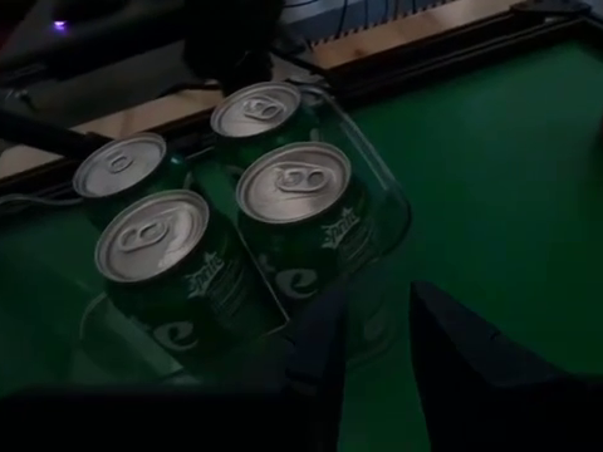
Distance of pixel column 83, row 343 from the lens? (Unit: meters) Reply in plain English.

About 0.325 metres from the camera.

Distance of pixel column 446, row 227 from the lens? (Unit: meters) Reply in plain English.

About 0.308 metres from the camera.

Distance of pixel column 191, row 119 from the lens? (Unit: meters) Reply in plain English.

About 0.499 metres from the camera.

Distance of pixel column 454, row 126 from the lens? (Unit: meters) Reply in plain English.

About 0.387 metres from the camera.

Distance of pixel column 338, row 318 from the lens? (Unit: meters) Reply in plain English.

About 0.081 metres from the camera.

